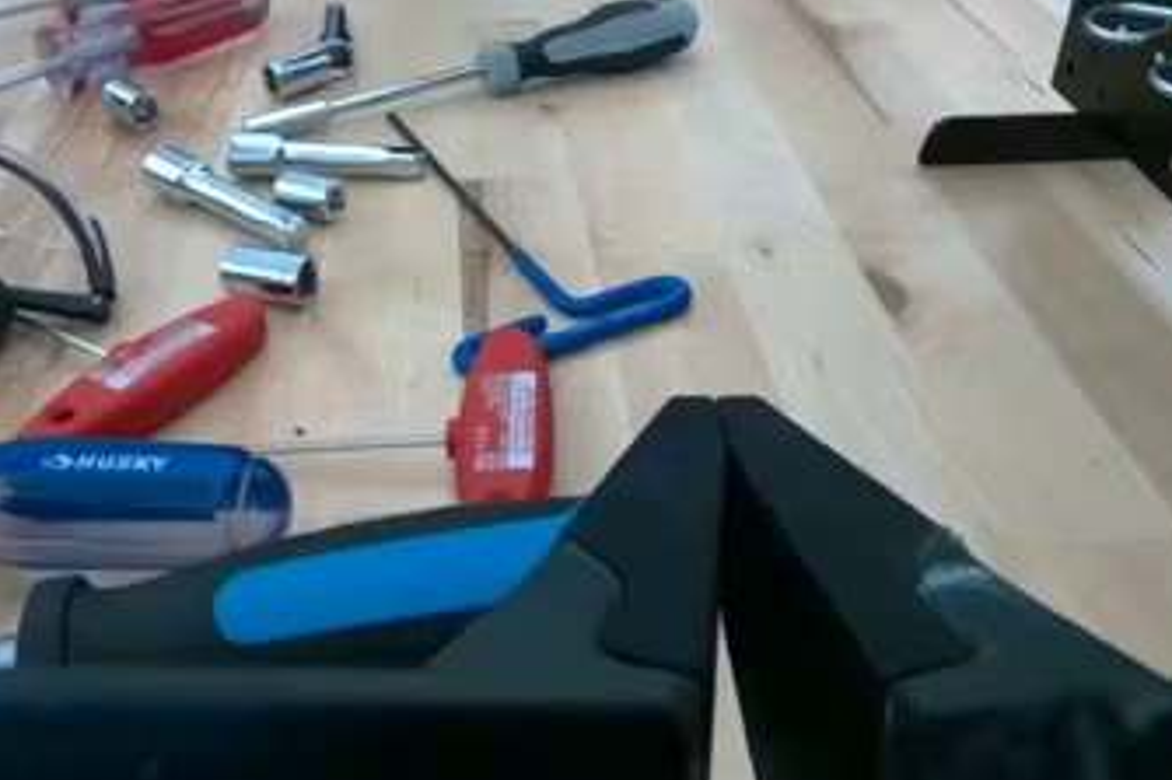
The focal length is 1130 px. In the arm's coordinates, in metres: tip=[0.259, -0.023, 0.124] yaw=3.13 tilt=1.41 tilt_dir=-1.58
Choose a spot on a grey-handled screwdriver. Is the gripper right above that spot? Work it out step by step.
Grey-handled screwdriver: pixel (631, 29)
Where the gripper would land: below the picture
Gap right in the picture ~ -0.004 m
Gap up in the picture ~ 0.385 m
Picture right, in the arm's axes = (cos(yaw), sin(yaw)) = (cos(3.13), sin(3.13)) = (-1.000, 0.012)
Picture up, in the arm's axes = (-sin(yaw), cos(yaw)) = (-0.012, -1.000)
Move = gap right * picture right + gap up * picture up = -0.004 * (-1.000, 0.012) + 0.385 * (-0.012, -1.000) = (-0.001, -0.385) m
New position = tip + move = (0.259, -0.023) + (-0.001, -0.385) = (0.258, -0.408) m
Length of the move = sqrt((-0.001)**2 + (-0.385)**2) = 0.385 m
Lined up (within 0.02 m)? 0.385 >= 0.02, so no
